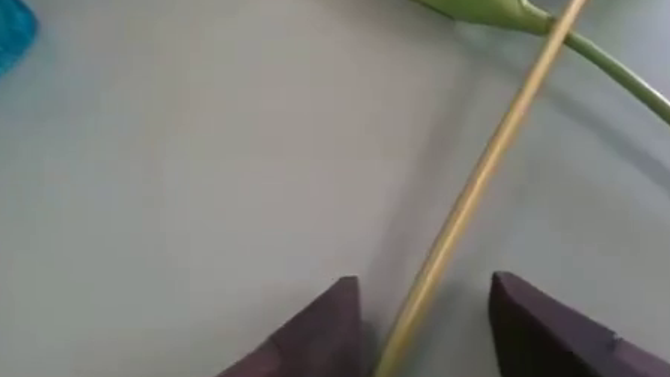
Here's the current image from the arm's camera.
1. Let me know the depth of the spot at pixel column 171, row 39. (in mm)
168 millimetres
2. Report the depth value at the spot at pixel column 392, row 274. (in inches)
4.0 inches
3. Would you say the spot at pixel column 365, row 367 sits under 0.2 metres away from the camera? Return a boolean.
true
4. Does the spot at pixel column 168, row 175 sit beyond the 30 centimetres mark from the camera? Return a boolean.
false
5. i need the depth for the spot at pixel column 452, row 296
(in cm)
9.1 centimetres
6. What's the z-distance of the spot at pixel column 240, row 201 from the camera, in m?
0.123 metres
